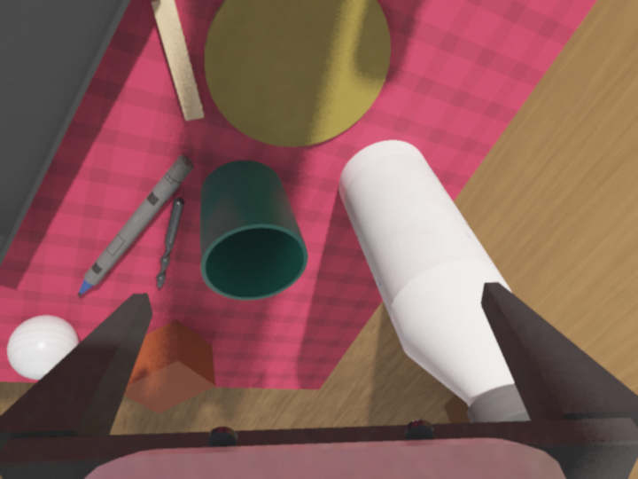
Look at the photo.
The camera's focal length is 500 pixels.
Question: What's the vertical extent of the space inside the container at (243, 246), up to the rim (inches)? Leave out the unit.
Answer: 2

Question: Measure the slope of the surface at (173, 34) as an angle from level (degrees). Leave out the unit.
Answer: 0

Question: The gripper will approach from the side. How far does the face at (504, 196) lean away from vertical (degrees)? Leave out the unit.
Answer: 0

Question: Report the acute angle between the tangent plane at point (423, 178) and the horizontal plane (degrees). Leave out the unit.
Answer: 90

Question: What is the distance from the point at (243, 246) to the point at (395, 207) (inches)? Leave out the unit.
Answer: 4

